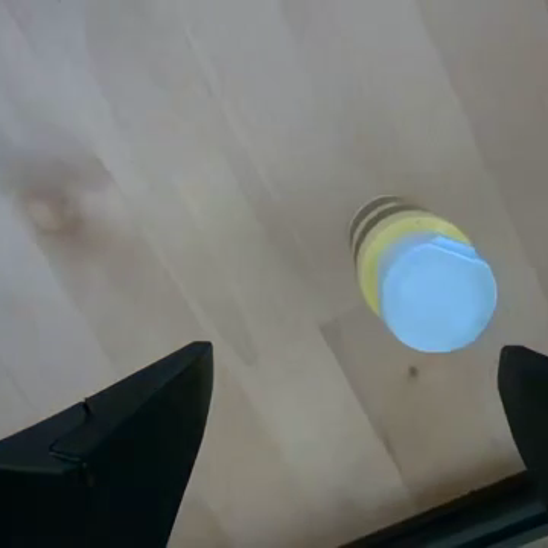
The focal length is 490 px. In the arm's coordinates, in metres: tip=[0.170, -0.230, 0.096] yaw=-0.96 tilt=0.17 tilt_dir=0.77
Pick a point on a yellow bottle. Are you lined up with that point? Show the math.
Yellow bottle: at (425, 285)
Where the gripper would land: (340, 278)
Gap right in the picture ≈ 0.016 m
Gap up in the picture ≈ 0.017 m
Picture right, in the arm's axes = (cos(yaw), sin(yaw)) = (cos(-0.96), sin(-0.96)) = (0.574, -0.819)
Picture up, in the arm's axes = (-sin(yaw), cos(yaw)) = (0.819, 0.574)
Move = gap right × picture right + gap up × picture up = 0.016 × (0.574, -0.819) + 0.017 × (0.819, 0.574) = (0.023, -0.003) m
Goal = tip + move = (0.170, -0.230) + (0.023, -0.003) = (0.193, -0.233) m
Distance to move = √(0.023² + (-0.003)²) = 0.023 m
Lined up (within 0.02 m)? 0.023 ≥ 0.02, so no
